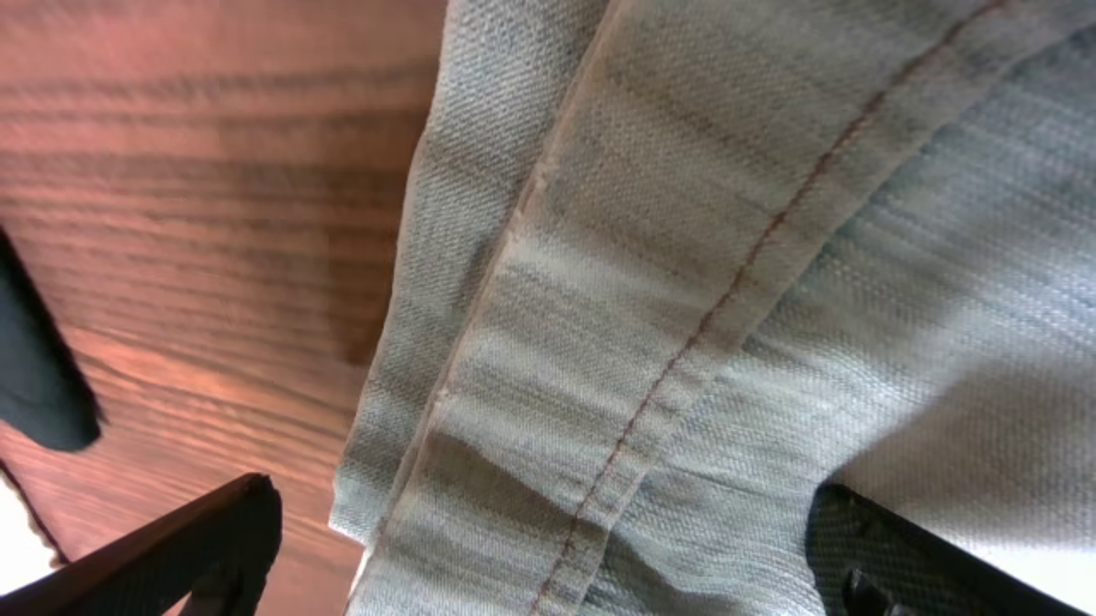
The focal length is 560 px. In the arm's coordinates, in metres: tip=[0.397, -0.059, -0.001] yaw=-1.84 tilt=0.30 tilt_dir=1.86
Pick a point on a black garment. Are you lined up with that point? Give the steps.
Black garment: pixel (47, 401)
Going straight down, the gripper lands at: (558, 464)
Gap right in the image: about -0.130 m
Gap up in the image: about -0.015 m (measured parallel to the ground, though from here the point appears above the landing spot)
Image right, in the arm's axes = (cos(yaw), sin(yaw)) = (cos(-1.84), sin(-1.84)) = (-0.266, -0.964)
Image up, in the arm's axes = (-sin(yaw), cos(yaw)) = (0.964, -0.266)
Move = gap right * image right + gap up * image up = -0.130 * (-0.266, -0.964) + (-0.015) * (0.964, -0.266) = (0.020, 0.129) m
New position = tip + move = (0.397, -0.059) + (0.020, 0.129) = (0.417, 0.070) m
Distance to move = sqrt(0.020^2 + 0.129^2) = 0.131 m
Lined up (within 0.02 m)? 0.131 >= 0.02, so no
